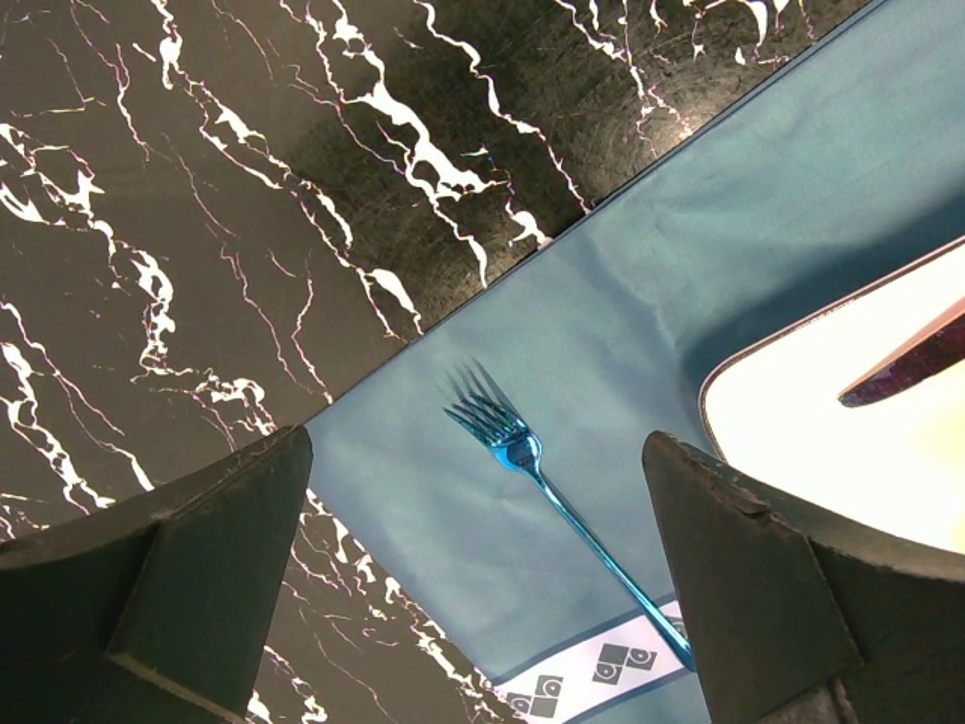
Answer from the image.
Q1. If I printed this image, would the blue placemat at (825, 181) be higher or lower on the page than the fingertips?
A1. higher

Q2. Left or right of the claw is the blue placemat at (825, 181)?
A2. right

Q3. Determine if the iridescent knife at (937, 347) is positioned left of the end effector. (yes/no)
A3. no

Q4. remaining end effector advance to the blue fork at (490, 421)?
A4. 8.8 centimeters

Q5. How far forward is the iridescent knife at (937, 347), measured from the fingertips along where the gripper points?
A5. 8.0 centimeters

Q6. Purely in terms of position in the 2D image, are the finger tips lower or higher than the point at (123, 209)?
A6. lower

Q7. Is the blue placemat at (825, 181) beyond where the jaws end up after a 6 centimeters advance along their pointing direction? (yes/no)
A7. yes

